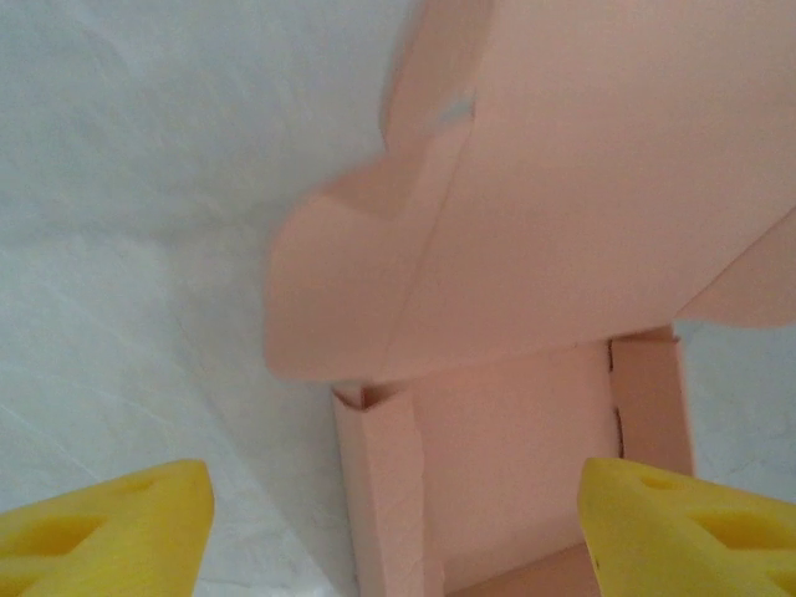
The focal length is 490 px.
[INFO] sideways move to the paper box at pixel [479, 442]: right 4.0 centimeters
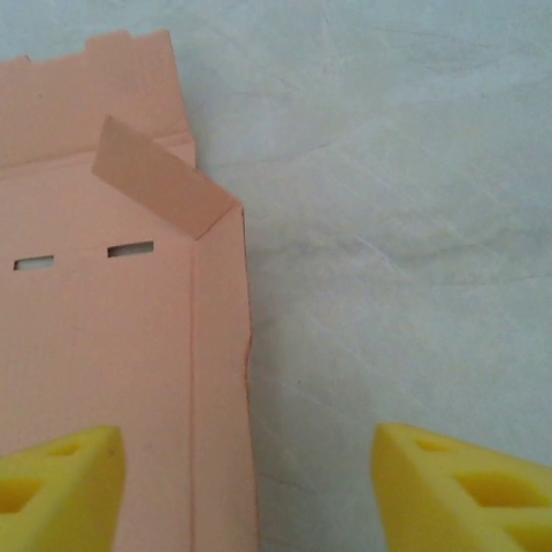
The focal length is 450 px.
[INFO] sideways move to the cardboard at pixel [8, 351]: left 9.5 centimeters
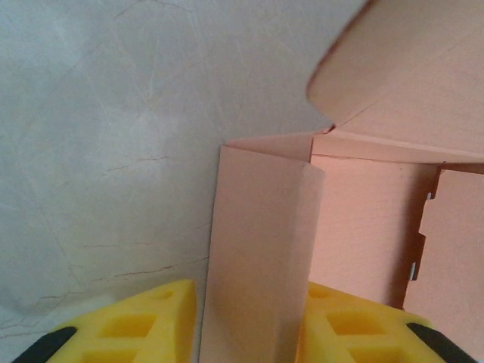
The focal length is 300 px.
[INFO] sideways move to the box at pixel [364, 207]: right 6.1 centimeters
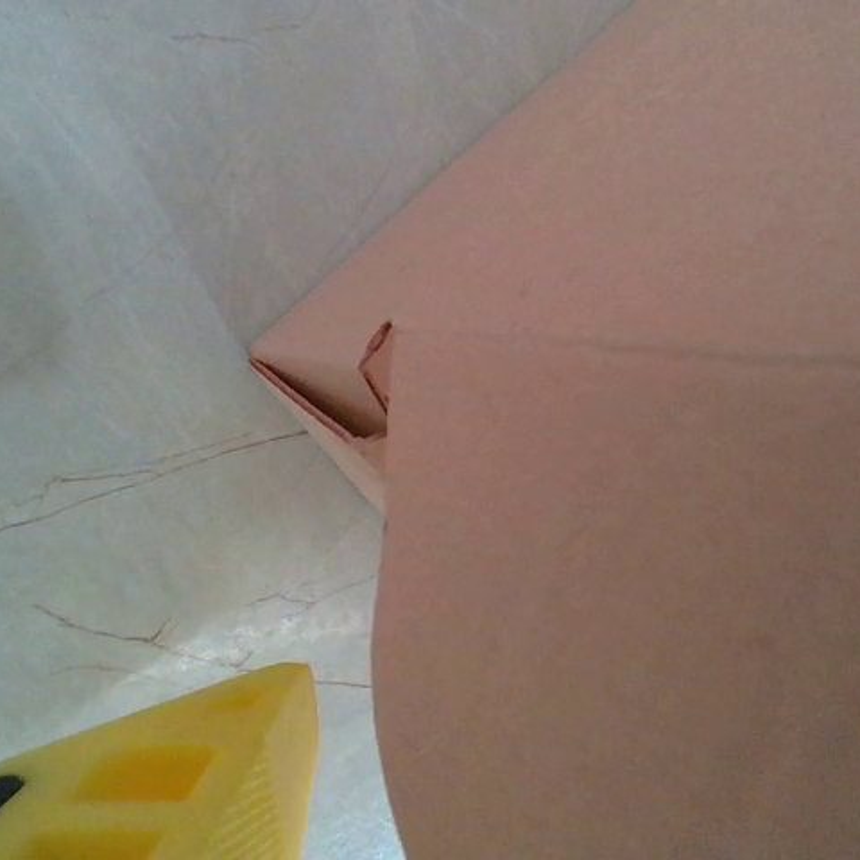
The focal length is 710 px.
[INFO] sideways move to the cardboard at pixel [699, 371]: right 1.8 centimeters
